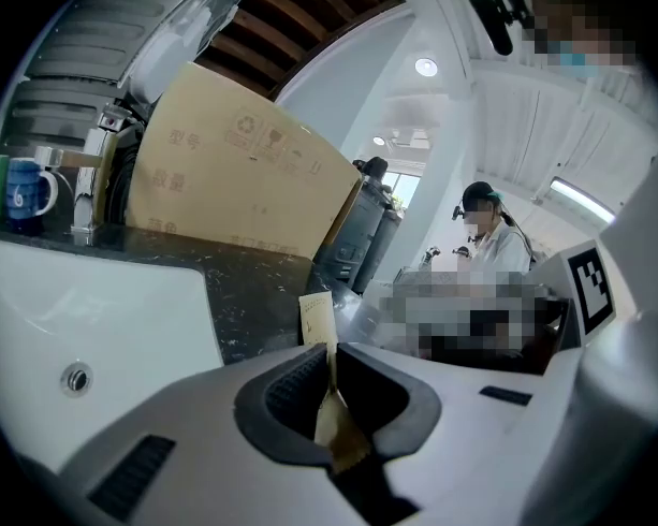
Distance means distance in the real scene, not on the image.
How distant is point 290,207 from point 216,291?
27.0 cm

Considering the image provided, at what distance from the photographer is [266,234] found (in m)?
0.380

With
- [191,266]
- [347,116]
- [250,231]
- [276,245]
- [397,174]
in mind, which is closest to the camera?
[191,266]

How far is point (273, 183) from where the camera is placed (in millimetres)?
318

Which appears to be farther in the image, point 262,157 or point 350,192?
point 350,192

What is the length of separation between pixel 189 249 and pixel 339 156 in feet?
1.288

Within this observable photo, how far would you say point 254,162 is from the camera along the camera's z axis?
0.271 meters

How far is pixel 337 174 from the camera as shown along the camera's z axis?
15.93 inches

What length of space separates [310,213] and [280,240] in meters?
0.110

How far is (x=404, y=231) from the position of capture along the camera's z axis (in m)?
1.191

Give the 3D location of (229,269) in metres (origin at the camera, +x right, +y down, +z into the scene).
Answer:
(-0.154, 0.010, 0.229)

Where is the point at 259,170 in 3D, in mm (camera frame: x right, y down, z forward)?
(-140, -186, 285)

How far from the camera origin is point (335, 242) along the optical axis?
3.115 ft

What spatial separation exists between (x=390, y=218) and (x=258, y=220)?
130.8 cm

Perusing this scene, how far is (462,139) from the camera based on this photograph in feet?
2.904

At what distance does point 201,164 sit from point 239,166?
0.071 meters

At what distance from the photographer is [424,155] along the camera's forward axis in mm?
3380

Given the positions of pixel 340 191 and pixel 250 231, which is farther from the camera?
pixel 340 191

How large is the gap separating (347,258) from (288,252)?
66.3cm

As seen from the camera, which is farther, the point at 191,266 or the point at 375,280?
the point at 375,280

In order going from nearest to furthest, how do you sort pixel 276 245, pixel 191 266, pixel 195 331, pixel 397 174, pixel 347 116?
1. pixel 195 331
2. pixel 191 266
3. pixel 276 245
4. pixel 347 116
5. pixel 397 174

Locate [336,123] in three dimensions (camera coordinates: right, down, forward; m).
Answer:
(0.032, -0.658, 0.629)

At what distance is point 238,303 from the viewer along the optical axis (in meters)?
0.176
